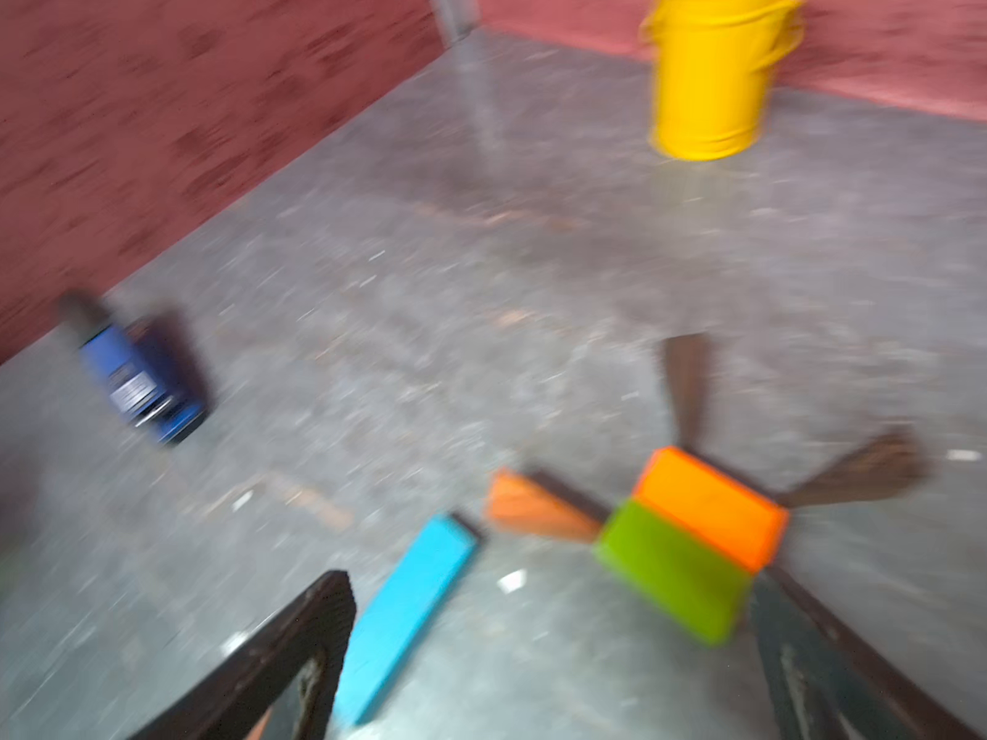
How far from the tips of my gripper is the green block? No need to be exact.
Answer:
4 inches.
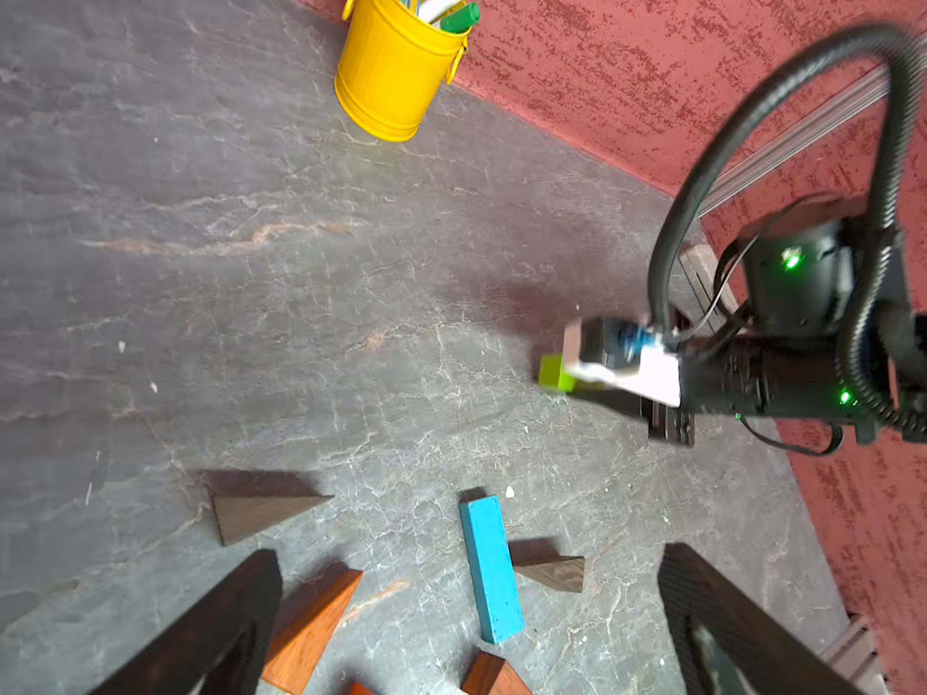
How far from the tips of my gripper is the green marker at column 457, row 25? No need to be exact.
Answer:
16 inches.
